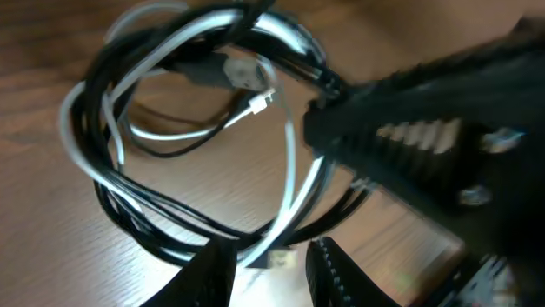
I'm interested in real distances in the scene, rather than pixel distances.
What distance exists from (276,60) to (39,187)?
0.628 feet

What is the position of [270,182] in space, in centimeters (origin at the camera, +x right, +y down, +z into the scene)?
(-0.2, 2.8, 27.2)

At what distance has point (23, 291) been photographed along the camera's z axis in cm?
19.4

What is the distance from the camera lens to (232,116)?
0.818 feet

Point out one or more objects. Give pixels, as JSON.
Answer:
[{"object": "white cable", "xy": [292, 171]}, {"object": "black cable", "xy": [132, 231]}]

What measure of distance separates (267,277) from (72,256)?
0.17m

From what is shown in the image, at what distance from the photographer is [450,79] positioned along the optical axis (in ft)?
0.26

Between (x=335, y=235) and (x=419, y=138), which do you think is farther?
(x=335, y=235)

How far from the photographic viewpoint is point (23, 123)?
18.6 centimetres

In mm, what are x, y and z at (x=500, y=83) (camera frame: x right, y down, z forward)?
(56, -17, 69)

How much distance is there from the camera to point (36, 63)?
18.6 centimetres

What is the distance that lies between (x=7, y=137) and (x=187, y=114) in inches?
4.60

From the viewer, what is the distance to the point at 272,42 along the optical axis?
0.11m

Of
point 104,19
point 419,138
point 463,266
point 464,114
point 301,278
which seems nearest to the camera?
point 464,114

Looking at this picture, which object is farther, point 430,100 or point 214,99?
point 214,99

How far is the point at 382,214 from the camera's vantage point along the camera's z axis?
13.51 inches

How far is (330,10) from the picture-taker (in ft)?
0.94

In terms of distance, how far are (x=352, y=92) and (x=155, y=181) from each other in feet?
0.59
